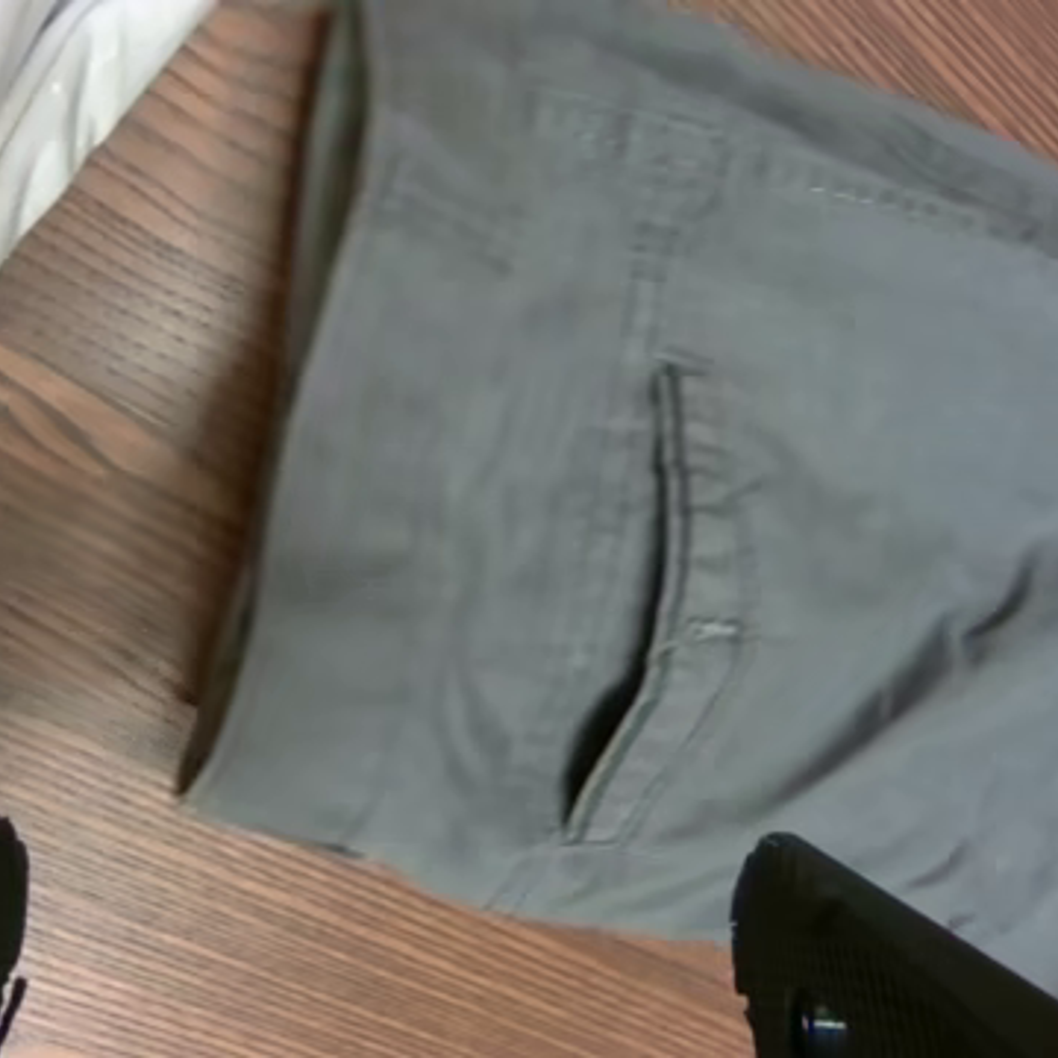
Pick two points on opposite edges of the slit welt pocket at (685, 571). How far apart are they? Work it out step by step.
Real size ≈ 12.6 cm
Opposite edges: (631, 824), (719, 416)
Apparent size = √((719 − 631)² + (824 − 416)²) = 417 px
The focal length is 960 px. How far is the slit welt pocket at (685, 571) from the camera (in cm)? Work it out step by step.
Distance from the camera = focal length × real size ÷ apparent size = 960 × 12.6 ÷ 417 = 29.0 cm
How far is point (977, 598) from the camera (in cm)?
32.4
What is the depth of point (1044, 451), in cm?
32.4
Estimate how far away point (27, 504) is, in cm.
23.1
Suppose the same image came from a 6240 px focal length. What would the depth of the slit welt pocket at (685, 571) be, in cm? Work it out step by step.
Distance from the camera = focal length × real size ÷ apparent size = 6240 × 12.6 ÷ 417 = 188.5 cm
